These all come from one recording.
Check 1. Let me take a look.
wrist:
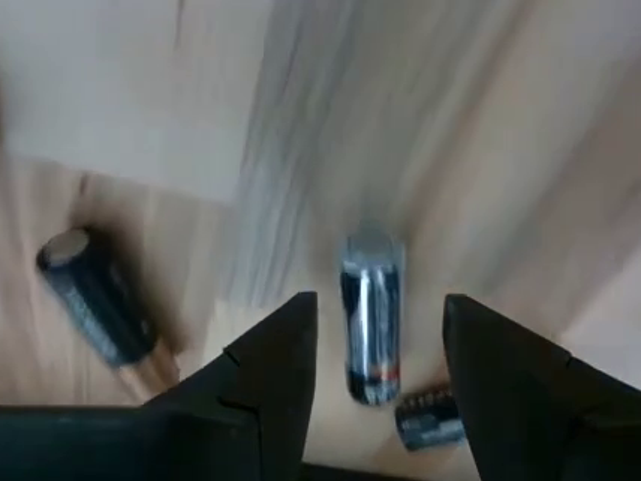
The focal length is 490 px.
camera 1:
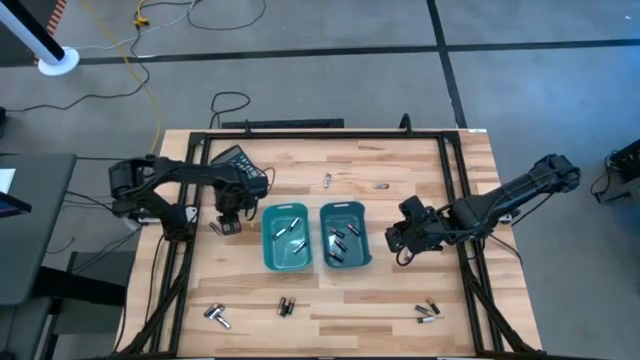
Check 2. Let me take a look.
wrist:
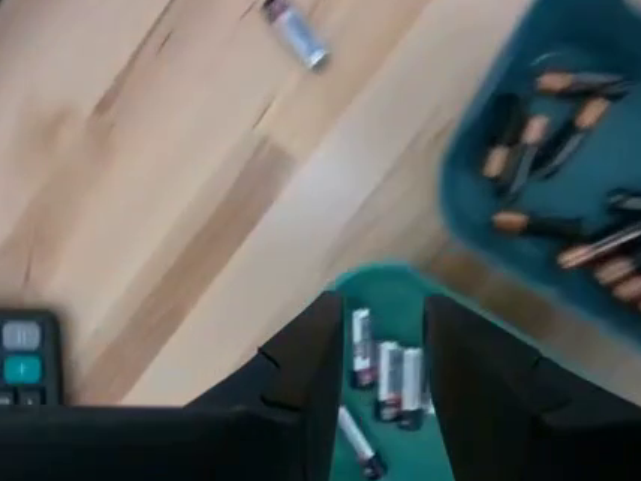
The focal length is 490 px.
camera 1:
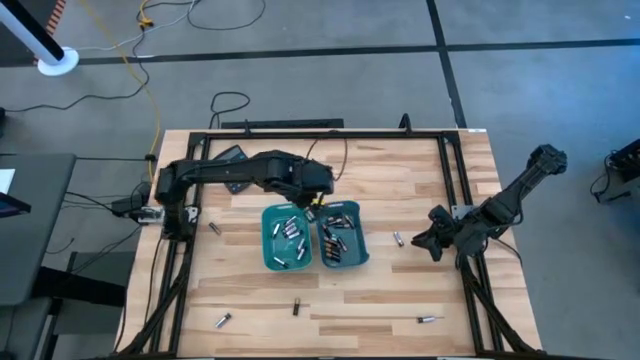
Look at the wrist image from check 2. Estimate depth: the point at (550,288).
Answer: Roughly 10 inches
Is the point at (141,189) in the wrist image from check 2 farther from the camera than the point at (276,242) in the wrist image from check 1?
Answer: Yes
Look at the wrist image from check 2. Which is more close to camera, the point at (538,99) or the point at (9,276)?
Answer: The point at (538,99)
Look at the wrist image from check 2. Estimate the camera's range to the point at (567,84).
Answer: Roughly 10 inches
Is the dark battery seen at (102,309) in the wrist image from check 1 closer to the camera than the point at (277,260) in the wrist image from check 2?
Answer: Yes
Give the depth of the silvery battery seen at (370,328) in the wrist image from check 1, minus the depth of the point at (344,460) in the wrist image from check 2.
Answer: -7 inches
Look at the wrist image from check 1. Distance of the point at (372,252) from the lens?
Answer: Roughly 4 inches
